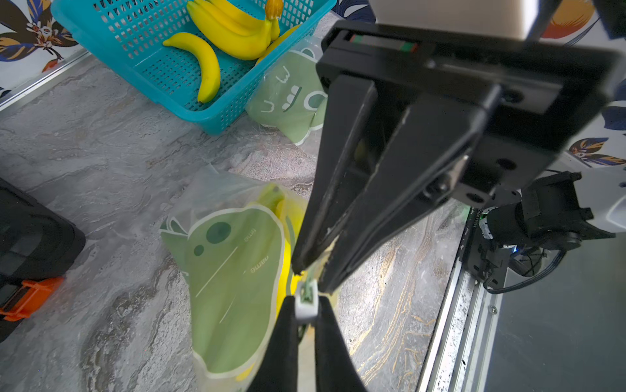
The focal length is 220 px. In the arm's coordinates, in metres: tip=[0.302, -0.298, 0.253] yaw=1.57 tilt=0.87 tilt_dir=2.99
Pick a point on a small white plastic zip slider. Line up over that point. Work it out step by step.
Small white plastic zip slider: at (306, 301)
Spot straight below the gripper: (308, 309)
Offset right in the image ≈ -0.003 m
Offset up in the image ≈ 0.004 m
Image right, in the arm's axes = (cos(yaw), sin(yaw)) = (cos(1.57), sin(1.57)) = (0.001, 1.000)
Image up, in the arm's axes = (-sin(yaw), cos(yaw)) = (-1.000, 0.001)
Move = offset right × image right + offset up × image up = -0.003 × (0.001, 1.000) + 0.004 × (-1.000, 0.001) = (-0.004, -0.003) m
New position = tip + move = (0.302, -0.298) + (-0.004, -0.003) = (0.298, -0.301) m
Length of the move = √((-0.004)² + (-0.003)²) = 0.005 m
Lined up before the move (within 0.02 m)? 0.005 < 0.02, so yes
